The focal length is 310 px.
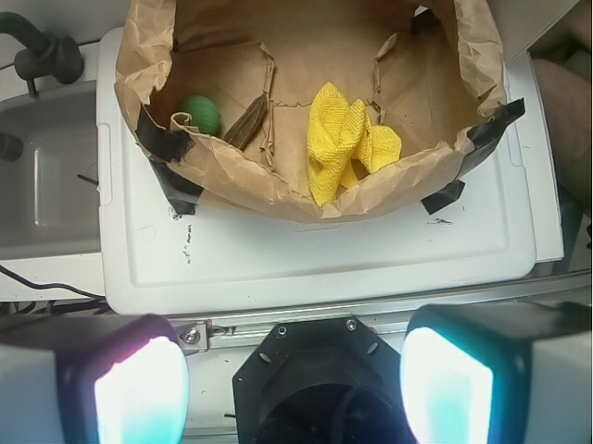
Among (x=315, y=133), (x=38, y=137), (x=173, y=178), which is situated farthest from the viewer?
(x=38, y=137)

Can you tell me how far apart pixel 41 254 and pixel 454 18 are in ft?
1.400

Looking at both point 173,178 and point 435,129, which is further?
point 435,129

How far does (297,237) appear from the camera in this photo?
280mm

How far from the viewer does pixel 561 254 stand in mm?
273

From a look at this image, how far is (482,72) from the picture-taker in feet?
0.606

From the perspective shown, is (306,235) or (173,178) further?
(306,235)

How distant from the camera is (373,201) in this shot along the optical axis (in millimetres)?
159

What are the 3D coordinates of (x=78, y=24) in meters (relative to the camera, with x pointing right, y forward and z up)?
(-0.210, 0.289, 0.209)

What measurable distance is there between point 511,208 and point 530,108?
10.8 cm

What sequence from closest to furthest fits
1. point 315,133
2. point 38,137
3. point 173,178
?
1. point 173,178
2. point 315,133
3. point 38,137

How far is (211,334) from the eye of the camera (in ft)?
0.911

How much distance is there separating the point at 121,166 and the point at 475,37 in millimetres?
306

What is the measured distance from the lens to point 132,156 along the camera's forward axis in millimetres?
290

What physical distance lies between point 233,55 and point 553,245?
364mm

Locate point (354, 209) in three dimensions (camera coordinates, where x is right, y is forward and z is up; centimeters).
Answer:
(3.8, 15.9, 0.9)

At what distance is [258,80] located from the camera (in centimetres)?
29.0

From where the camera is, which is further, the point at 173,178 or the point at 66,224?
the point at 66,224

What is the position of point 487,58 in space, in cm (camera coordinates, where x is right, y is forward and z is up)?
(13.3, 18.4, 10.9)

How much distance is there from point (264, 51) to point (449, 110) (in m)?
0.184

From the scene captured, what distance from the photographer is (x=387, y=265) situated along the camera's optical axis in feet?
0.906

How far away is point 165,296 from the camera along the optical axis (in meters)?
0.280

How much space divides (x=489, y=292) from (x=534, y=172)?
0.416 ft
